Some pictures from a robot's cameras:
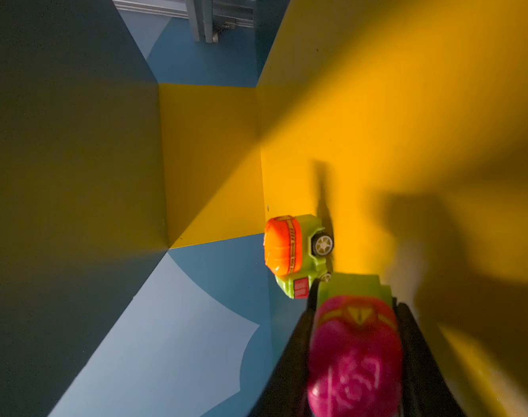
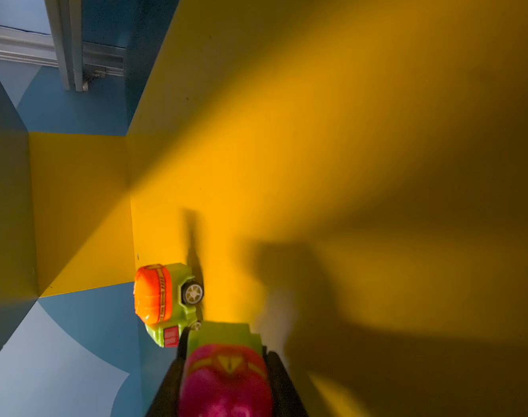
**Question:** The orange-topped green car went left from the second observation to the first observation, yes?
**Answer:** no

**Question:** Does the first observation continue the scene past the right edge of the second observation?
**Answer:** no

